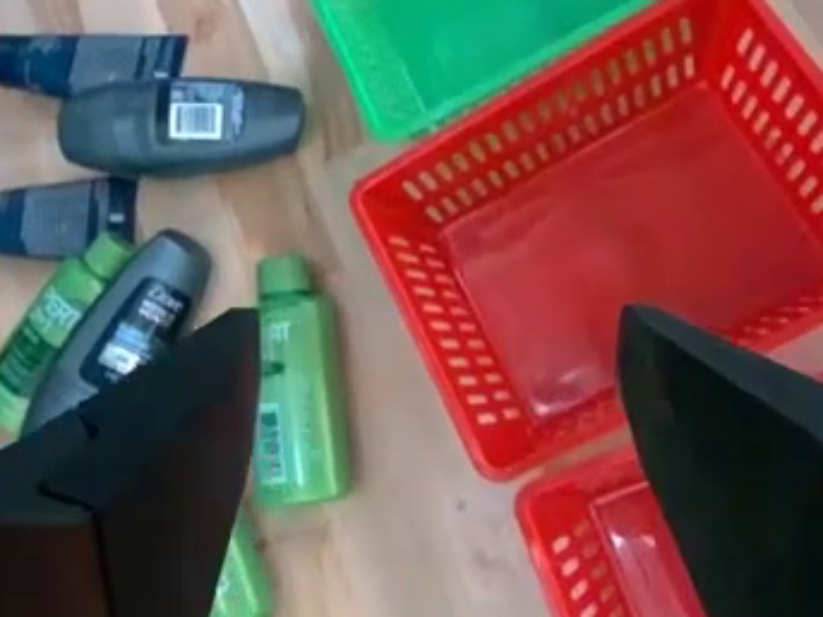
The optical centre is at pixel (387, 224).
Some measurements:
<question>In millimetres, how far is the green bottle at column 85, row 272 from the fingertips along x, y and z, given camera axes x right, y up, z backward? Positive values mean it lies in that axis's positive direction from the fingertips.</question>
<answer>(-144, -6, -244)</answer>
